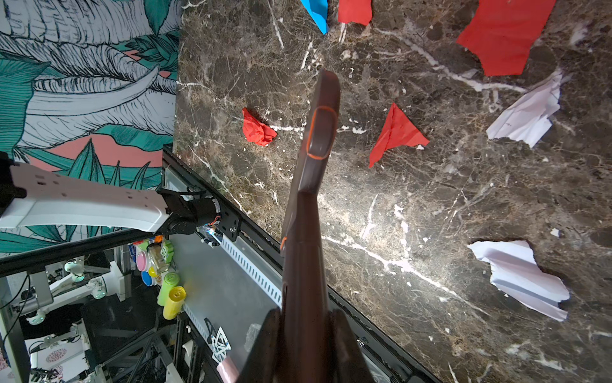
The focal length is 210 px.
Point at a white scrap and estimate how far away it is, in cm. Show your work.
Pixel: (523, 123)
Endpoints: (519, 99), (550, 127)
Apparent span = √((550 - 519)² + (127 - 99)²) = 42 px
Actual span ≈ 4.0 cm
Depth = focal length × actual span / apparent span = 210 × 4.0 / 42 = 20.0 cm
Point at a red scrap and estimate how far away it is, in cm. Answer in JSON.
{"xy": [400, 133], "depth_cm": 28.0}
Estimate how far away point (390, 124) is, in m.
0.277
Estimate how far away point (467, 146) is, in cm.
24.3
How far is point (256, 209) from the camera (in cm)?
47.4
